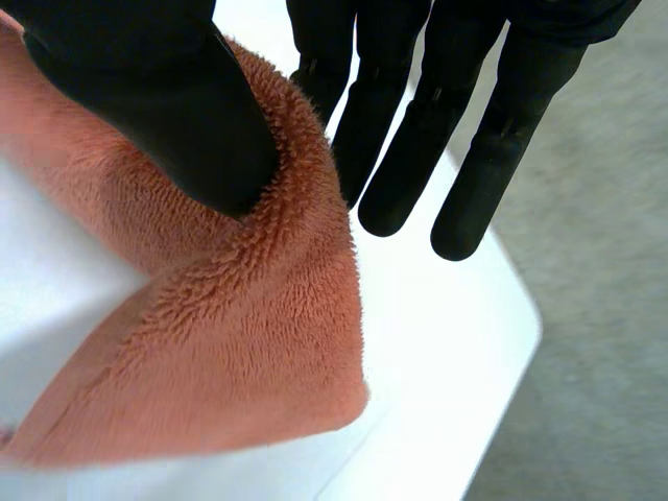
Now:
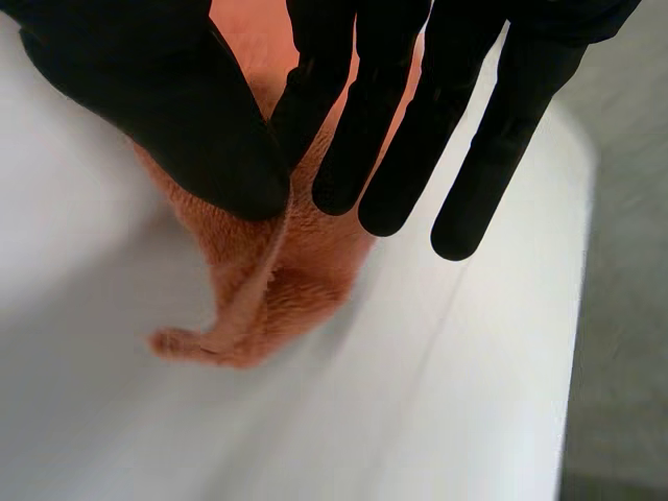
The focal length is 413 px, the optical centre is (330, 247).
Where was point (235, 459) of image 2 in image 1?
out of view
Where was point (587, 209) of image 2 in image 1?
[513, 387]
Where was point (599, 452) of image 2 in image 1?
out of view
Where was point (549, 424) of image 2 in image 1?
out of view
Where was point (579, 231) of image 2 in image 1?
[496, 410]
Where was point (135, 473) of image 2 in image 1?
out of view
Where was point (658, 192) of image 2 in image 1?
[594, 377]
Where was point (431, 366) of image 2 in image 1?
out of view
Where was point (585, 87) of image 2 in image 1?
[546, 269]
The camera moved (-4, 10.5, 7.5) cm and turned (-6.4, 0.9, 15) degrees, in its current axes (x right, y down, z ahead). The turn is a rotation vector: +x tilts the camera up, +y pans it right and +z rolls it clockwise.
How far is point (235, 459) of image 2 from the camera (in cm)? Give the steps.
In image 1: out of view, so can't triangulate
Depth ≈ 16.7 cm
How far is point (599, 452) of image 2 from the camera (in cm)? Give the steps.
In image 1: out of view, so can't triangulate
Depth ≈ 100.5 cm
